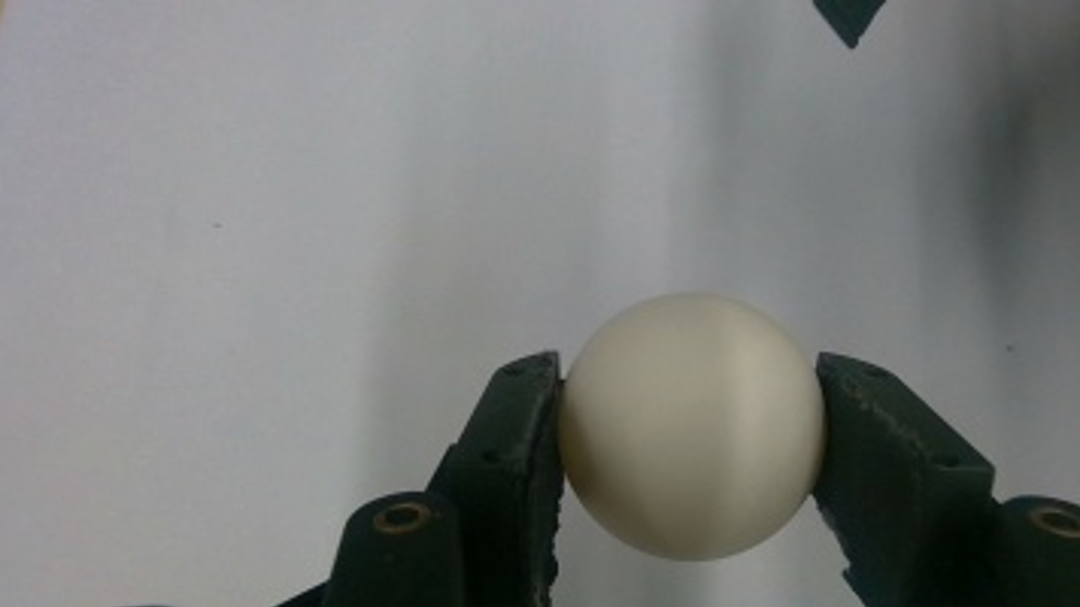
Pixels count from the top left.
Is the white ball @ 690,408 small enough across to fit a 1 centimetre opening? no
